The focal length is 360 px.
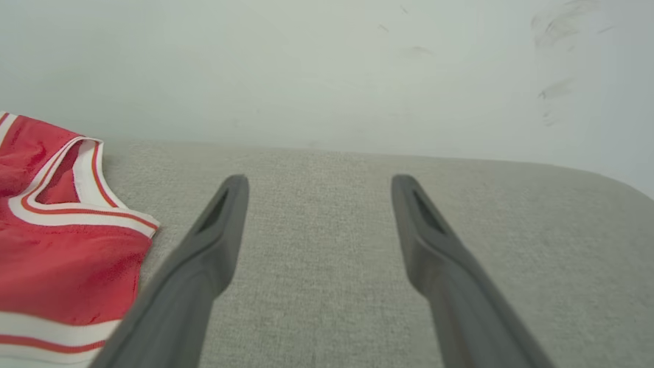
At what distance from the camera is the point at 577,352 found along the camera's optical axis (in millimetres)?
195

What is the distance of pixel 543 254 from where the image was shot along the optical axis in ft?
0.85

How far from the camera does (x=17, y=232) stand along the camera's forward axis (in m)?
0.20

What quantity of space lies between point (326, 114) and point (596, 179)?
35.0 cm

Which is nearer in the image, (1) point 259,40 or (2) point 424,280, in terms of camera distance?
(2) point 424,280

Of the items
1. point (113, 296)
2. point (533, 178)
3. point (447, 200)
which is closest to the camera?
point (113, 296)

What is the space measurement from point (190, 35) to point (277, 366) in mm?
470

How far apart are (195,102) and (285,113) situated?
0.14 meters

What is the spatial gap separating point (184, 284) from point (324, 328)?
136 mm

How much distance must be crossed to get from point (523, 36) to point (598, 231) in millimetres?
313

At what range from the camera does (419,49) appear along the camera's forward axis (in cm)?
49.7

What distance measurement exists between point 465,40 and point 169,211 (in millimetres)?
439

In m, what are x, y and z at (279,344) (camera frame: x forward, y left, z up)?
(0.185, 0.024, -0.081)

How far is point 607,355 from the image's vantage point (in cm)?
19.4

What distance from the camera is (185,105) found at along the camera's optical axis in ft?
1.81

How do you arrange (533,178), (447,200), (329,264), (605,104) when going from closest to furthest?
(329,264)
(447,200)
(533,178)
(605,104)

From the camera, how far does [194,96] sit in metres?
0.54

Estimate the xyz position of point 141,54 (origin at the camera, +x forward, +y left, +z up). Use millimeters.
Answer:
(510, 274, 192)

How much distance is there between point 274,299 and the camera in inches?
8.14

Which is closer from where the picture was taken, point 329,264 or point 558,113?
point 329,264

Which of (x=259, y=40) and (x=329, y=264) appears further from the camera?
(x=259, y=40)

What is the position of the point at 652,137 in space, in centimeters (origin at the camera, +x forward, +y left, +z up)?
(55.7, -51.1, 7.2)

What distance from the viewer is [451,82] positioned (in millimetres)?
521
